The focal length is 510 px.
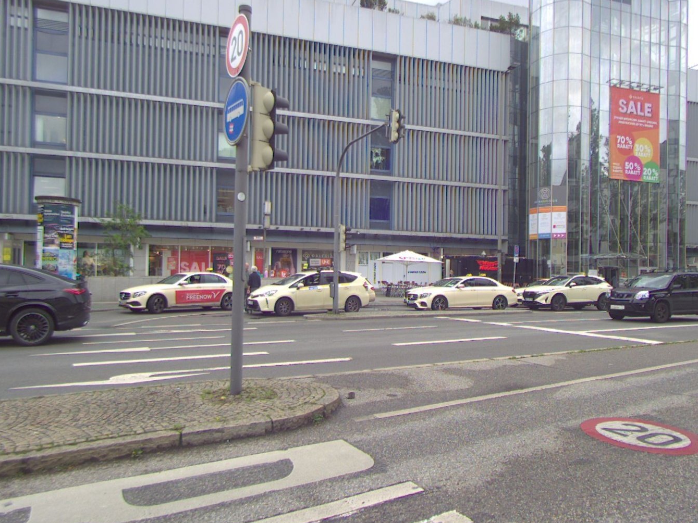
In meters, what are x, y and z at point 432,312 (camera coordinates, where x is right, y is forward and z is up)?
(2.97, 18.24, -1.75)

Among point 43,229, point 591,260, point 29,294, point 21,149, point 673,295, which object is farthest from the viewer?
point 591,260

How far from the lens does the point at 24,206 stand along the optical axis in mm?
32242

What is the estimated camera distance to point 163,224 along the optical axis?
34877 mm

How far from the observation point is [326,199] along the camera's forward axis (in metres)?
37.9

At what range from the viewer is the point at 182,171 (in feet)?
113

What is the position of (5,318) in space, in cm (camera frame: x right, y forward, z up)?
(-652, 982, -104)

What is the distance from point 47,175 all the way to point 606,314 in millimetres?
34885

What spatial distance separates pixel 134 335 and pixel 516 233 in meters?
37.3

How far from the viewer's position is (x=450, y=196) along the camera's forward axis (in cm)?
4075

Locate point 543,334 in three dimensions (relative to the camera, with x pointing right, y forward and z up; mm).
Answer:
(4598, 12092, -1658)

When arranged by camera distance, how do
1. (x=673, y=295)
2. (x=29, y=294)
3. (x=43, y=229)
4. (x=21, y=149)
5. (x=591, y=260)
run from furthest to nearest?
1. (x=591, y=260)
2. (x=21, y=149)
3. (x=43, y=229)
4. (x=673, y=295)
5. (x=29, y=294)

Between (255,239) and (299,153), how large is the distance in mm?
6833

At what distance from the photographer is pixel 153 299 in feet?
59.3

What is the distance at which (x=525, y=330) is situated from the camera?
12.8m

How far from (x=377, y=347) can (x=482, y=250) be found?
28.4 meters

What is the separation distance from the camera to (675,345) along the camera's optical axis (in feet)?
30.4

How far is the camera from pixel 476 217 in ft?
138

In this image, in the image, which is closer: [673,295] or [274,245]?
[673,295]

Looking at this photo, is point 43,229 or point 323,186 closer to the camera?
point 43,229

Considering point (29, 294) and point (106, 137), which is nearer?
point (29, 294)

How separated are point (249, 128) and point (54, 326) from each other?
7315mm

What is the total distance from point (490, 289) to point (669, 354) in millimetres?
13385
